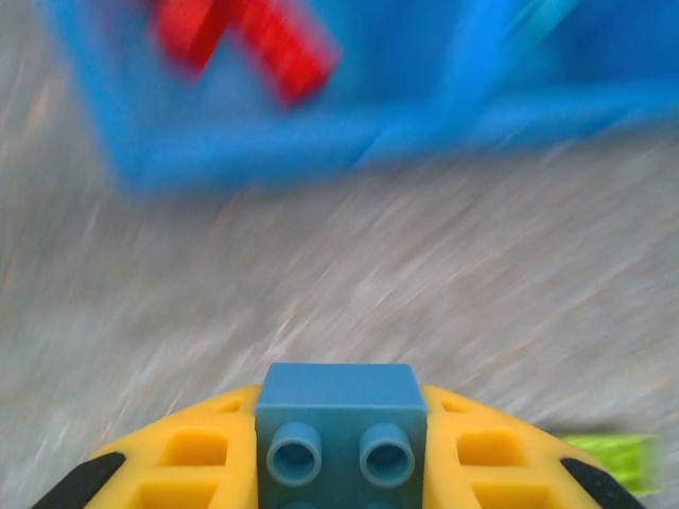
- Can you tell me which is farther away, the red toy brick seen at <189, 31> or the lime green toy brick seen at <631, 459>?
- the lime green toy brick
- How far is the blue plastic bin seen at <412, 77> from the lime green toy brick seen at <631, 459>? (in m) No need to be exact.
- 0.26 m
